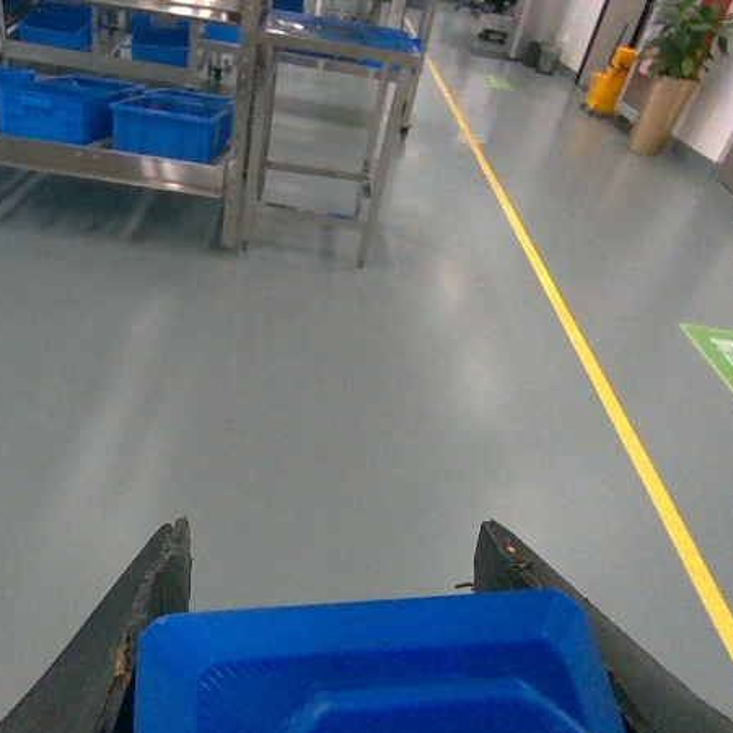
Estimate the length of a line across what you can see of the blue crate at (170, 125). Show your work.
Actual size: about 36.1 cm
Opposite edges: (114, 117), (222, 133)
Size in pixels = sqrt((222 - 114)^2 + (133 - 117)^2) = 109 px
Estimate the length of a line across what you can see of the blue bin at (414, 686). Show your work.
Actual size: about 4.7 cm
Opposite edges: (137, 686), (608, 686)
Size in pixels = 608 - 137 = 471 px
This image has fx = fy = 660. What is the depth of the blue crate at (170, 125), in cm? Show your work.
Depth = focal length * actual size / size in pixels = 660 * 36.1 / 109 = 218.6 cm
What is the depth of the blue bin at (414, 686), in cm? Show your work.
Depth = focal length * actual size / size in pixels = 660 * 4.7 / 471 = 6.6 cm
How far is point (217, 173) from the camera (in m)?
2.256
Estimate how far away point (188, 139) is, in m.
2.205
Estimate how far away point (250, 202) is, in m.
2.472
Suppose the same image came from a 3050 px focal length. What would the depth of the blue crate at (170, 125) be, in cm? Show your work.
Depth = focal length * actual size / size in pixels = 3050 * 36.1 / 109 = 1010.1 cm
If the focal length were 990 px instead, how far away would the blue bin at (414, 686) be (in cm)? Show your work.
Depth = focal length * actual size / size in pixels = 990 * 4.7 / 471 = 9.9 cm
